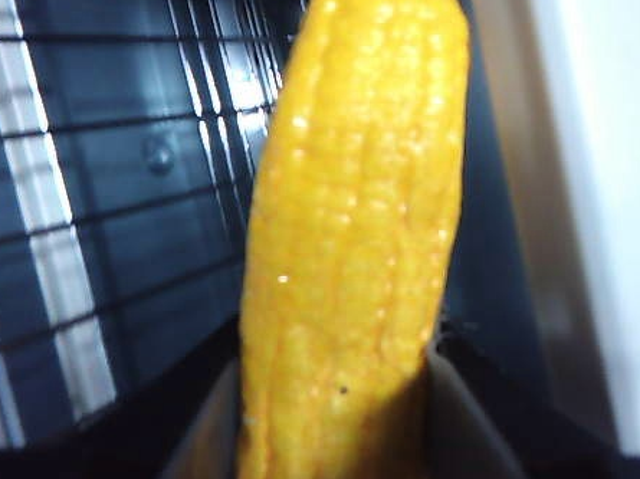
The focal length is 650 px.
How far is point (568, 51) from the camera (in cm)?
9.9
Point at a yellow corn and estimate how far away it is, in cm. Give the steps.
Position in the image: (357, 196)
Opposite edges: (250, 234), (448, 257)
Apparent span = sqrt((448 - 250)^2 + (257 - 234)^2) = 199 px
Real span ≈ 3.3 cm
Distance from the camera = focal length * real span / apparent span = 650 * 3.3 / 199 = 10.8 cm
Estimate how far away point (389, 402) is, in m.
0.107
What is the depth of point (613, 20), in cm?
10.3
